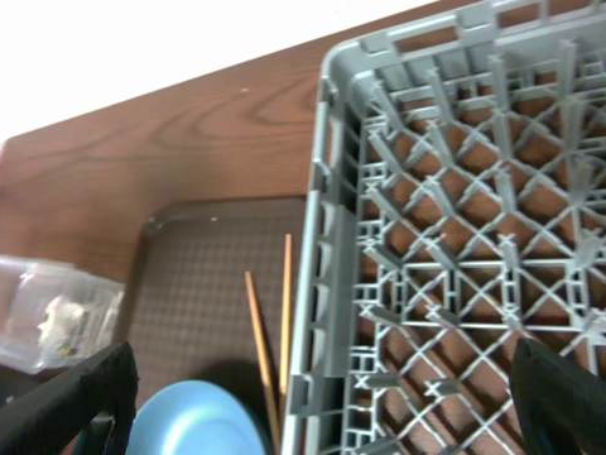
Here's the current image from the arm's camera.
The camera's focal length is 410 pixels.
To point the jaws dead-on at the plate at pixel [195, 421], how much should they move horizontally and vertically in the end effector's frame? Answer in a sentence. 147 millimetres left and 313 millimetres down should do it.
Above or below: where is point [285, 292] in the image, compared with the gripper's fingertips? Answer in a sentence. In the image, point [285, 292] is above the gripper's fingertips.
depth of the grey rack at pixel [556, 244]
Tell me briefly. Around 344 millimetres.
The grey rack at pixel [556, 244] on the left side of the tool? no
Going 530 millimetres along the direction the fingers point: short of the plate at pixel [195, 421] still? no
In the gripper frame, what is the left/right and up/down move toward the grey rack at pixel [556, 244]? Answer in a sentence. The alignment correction needed for the grey rack at pixel [556, 244] in the gripper's frame is 192 millimetres right and 87 millimetres down.
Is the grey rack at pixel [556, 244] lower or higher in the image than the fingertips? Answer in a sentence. In the image, the grey rack at pixel [556, 244] appears higher than the fingertips.
